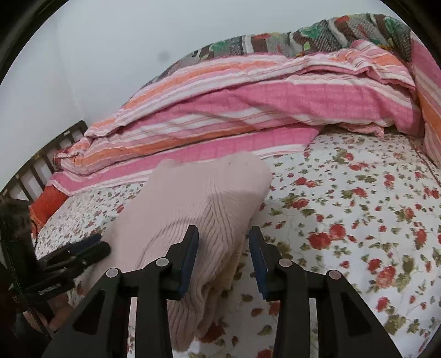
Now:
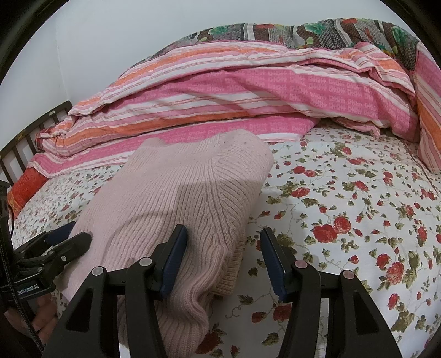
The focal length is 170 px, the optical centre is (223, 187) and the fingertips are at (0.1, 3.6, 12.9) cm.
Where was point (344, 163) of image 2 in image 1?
[345, 170]
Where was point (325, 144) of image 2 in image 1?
[328, 153]
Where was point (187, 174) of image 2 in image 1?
[198, 189]
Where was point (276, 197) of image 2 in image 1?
[278, 208]
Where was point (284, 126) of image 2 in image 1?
[288, 138]
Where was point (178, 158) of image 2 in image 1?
[191, 176]
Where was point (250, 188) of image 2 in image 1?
[250, 199]
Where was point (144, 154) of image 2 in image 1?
[161, 175]
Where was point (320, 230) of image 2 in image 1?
[315, 238]
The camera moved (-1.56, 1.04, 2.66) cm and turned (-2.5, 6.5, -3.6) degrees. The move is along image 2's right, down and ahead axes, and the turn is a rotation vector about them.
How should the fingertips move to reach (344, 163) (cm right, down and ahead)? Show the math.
Match in image 1: (345, 170)
Lens distortion: large, but it mostly cancels out here
Corrected for the turn = (345, 170) rotated by (2.5, -6.5, 3.6) degrees = (319, 171)
Disparity in x = 319 - 344 = -25 px
Pixels from centre = 319 - 223 = 96 px
Depth = (focal length * move right - pixels from centre * move ahead) / disparity = (170 * (-1.56) - 96 * 2.66) / (-25) = (-265.2 - 255.36) / (-25) = -520.56 / (-25) = 20.8 cm
Right of the camera ≈ 18.4 cm
Down from the camera ≈ -3.7 cm
Offset = (right, down, depth) - fingertips = (18.4, -3.7, 20.8) - (0.1, 3.6, 12.9) = (18.3, -7.3, 7.9) cm
If I closed now, would that point be between the fingertips? no
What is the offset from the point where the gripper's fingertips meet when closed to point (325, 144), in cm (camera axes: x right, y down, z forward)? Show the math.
Match in image 1: (328, 153)
Lens distortion: large, but it mostly cancels out here
Corrected for the turn = (328, 153) rotated by (2.5, -6.5, 3.6) degrees = (306, 153)
Disparity in x = 306 - 325 = -19 px
Pixels from centre = 306 - 223 = 83 px
Depth = (focal length * move right - pixels from centre * move ahead) / disparity = (170 * (-1.56) - 83 * 2.66) / (-19) = (-265.2 - 220.78) / (-19) = -485.98 / (-19) = 25.6 cm
Right of the camera ≈ 18.1 cm
Down from the camera ≈ -7.5 cm
Offset = (right, down, depth) - fingertips = (18.1, -7.5, 25.6) - (0.1, 3.6, 12.9) = (18.0, -11.1, 12.7) cm
If I closed now, would that point be between the fingertips? no
